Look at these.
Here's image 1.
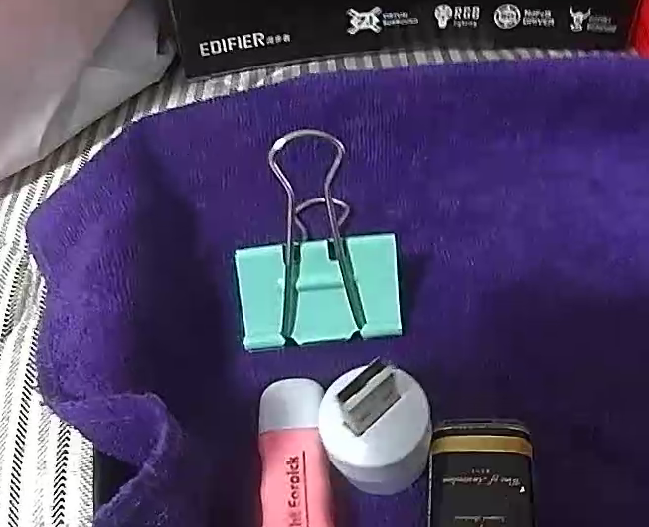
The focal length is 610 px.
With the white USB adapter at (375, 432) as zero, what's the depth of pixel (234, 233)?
about 6.5 cm

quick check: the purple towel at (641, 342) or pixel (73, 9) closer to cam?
the purple towel at (641, 342)

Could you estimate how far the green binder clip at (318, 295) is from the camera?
about 15.5 cm

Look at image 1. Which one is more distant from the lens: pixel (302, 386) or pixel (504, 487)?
pixel (302, 386)

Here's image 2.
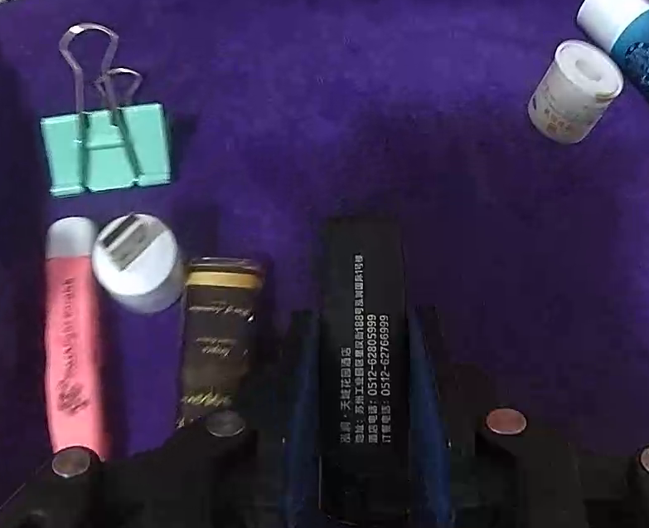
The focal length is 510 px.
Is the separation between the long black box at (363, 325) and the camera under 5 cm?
no

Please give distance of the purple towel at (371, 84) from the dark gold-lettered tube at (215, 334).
about 11.2 cm

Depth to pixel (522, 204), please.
about 17.1 cm

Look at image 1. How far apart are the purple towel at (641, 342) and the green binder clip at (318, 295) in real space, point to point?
about 8.8 cm

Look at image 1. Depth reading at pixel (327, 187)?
about 18.9 cm

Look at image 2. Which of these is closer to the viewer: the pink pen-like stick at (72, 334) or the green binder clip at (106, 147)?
the pink pen-like stick

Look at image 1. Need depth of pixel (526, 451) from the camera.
about 12.0 cm

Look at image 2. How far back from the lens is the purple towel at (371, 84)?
about 18.5 cm

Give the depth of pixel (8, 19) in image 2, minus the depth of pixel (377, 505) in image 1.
2.0 cm

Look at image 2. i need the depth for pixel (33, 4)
about 15.0 cm

